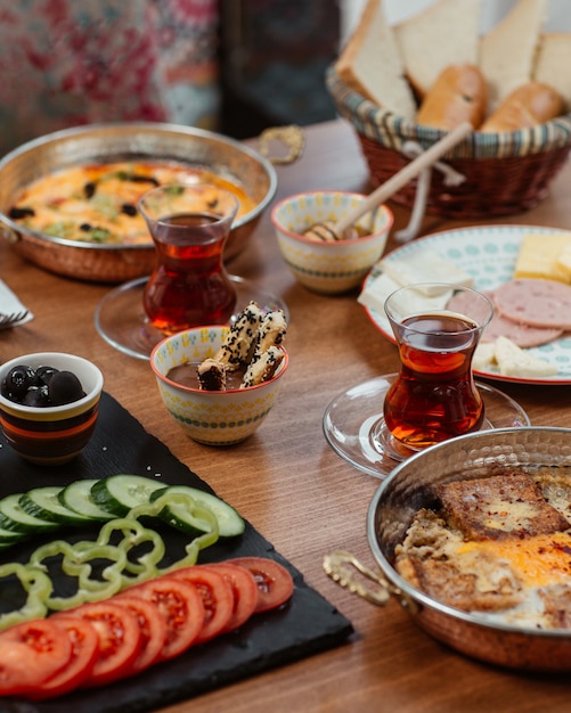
Is the glass saucer at [373, 433] or the honey bowl at [329, 253] the nearer one? Answer: the glass saucer
Could you work out the distance between the glass saucer at [373, 433] and the honey bowl at [329, 253], in cm? A rough figure will do. Spell it out. Answer: eighteen centimetres
What's the 3D distance the bowl with pastry at [223, 375] to the tulip-shaped tea glass at [422, 382], in cm? A rough figure will do. Spell it out. Answer: eleven centimetres
What's the camera's distance to the ceramic bowl at [210, 404], in cm? A rough figure will do. Spell it out. Answer: eighty-five centimetres
